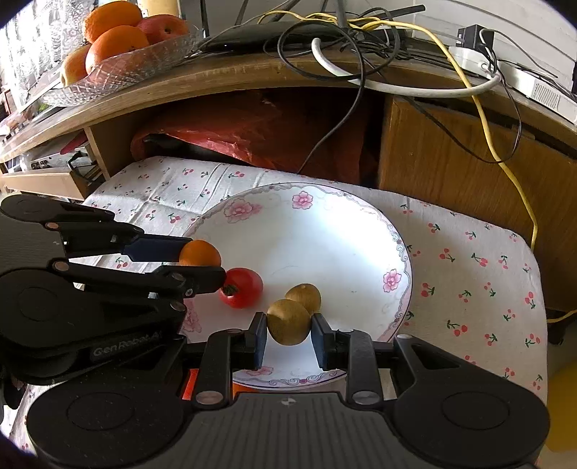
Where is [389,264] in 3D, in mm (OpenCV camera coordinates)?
(76, 8, 193)

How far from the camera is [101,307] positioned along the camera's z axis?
81 mm

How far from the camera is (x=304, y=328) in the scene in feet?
0.451

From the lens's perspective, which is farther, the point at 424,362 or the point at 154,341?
the point at 154,341

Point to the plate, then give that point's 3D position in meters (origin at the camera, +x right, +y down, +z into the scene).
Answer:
(364,216), at (0.065, -0.032, 0.222)

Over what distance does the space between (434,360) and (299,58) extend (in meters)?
0.245

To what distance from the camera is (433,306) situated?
18.9cm

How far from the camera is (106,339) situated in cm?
7.1

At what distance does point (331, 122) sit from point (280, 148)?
120mm

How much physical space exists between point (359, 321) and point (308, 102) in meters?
0.327

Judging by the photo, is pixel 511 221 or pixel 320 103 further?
pixel 320 103

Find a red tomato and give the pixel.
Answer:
[242,286]

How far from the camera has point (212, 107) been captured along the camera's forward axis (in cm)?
34.5

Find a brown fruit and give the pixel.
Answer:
(288,321)

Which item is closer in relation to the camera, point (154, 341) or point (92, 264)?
point (154, 341)

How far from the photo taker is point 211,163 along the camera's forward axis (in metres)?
0.328

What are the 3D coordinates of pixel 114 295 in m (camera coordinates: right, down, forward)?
(-0.077, 0.018, 0.098)

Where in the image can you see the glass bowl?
(119, 72)

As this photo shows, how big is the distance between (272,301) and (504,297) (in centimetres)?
20.6

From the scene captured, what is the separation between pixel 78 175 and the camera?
0.975 feet

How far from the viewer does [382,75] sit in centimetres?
17.5
